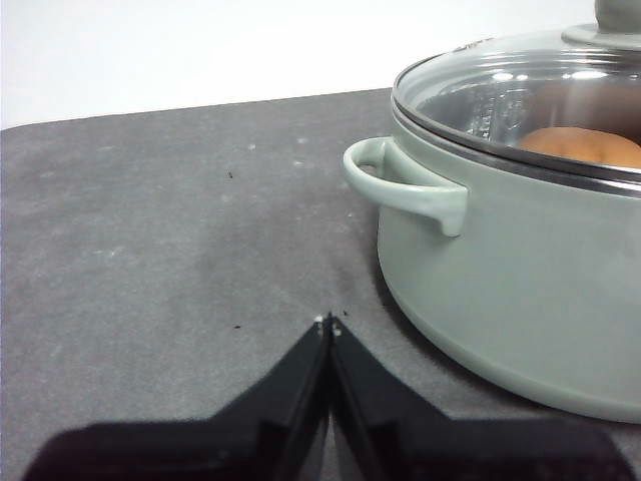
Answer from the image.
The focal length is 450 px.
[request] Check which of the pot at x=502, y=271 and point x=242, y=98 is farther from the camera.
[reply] point x=242, y=98
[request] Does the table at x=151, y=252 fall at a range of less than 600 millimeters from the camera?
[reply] yes
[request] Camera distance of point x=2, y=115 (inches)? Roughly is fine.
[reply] 27 inches
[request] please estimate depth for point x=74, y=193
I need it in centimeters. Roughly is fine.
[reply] 49 centimeters
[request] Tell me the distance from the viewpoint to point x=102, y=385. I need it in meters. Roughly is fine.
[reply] 0.27 meters
